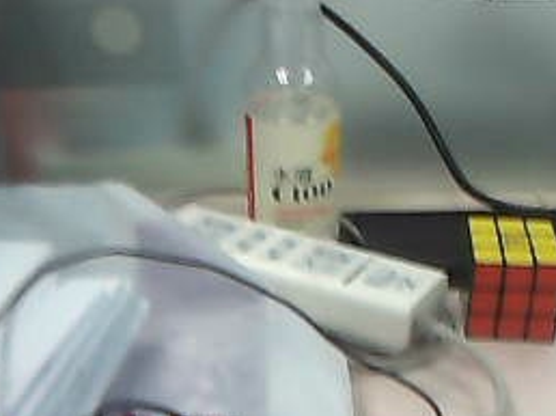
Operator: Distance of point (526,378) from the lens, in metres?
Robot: 0.576 m
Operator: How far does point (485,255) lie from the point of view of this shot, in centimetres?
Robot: 59.1 cm
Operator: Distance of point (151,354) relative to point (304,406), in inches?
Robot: 3.5 in
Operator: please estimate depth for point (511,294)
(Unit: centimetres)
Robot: 59.1 cm
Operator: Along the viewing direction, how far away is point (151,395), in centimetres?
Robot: 51.4 cm
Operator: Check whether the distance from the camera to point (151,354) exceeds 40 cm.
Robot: yes
